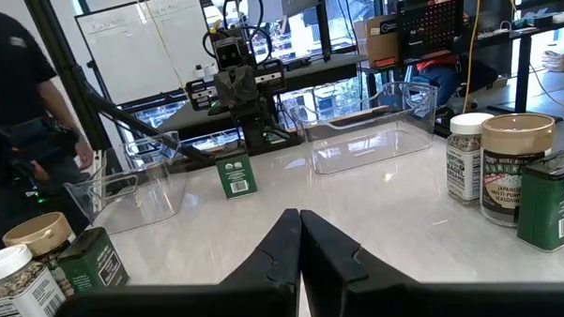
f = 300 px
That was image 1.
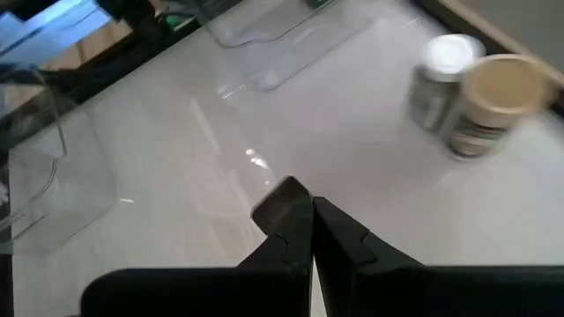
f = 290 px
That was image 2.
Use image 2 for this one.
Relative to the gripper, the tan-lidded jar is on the right.
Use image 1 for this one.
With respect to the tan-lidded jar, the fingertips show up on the left side of the frame.
